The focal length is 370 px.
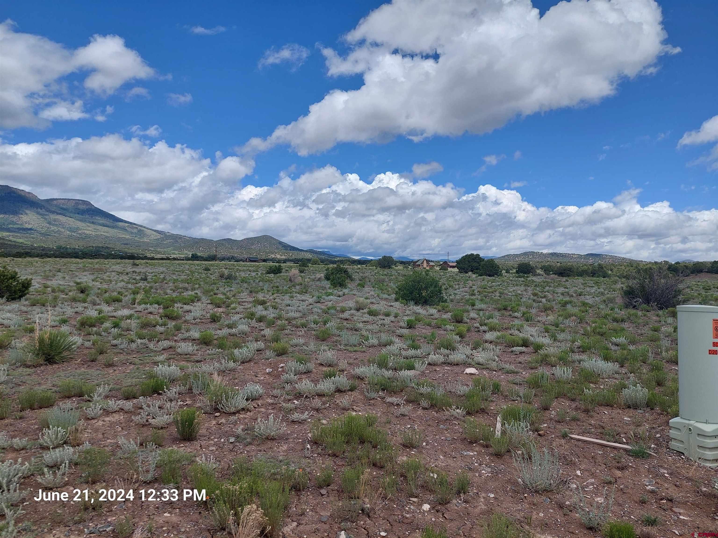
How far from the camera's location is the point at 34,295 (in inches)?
734

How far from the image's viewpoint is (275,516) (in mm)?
3498

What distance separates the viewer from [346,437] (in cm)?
529

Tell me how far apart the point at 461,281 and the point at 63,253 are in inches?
3125

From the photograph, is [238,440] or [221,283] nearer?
[238,440]

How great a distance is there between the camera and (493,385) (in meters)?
7.85

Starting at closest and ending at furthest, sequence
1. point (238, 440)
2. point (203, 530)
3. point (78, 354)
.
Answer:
point (203, 530) → point (238, 440) → point (78, 354)

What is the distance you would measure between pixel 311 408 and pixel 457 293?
71.6 feet

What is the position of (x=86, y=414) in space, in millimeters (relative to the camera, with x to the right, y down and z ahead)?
(-4296, 2291, 5789)

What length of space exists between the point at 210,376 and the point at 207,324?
264 inches

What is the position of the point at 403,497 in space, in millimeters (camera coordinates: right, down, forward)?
(512, 2617, 4203)

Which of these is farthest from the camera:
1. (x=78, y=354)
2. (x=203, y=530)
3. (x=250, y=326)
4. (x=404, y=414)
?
(x=250, y=326)

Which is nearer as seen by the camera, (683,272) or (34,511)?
(34,511)

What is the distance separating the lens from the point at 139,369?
8219 mm

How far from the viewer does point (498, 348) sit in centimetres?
1108

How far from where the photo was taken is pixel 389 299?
22609 millimetres

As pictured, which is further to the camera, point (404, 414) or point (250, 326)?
point (250, 326)

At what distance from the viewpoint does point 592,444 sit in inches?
220

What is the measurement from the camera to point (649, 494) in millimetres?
4340

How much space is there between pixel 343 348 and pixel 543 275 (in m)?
47.6

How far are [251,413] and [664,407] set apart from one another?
7270mm

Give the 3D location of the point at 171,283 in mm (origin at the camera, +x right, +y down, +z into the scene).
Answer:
(-14614, 1158, 28688)

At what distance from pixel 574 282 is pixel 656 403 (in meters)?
35.8
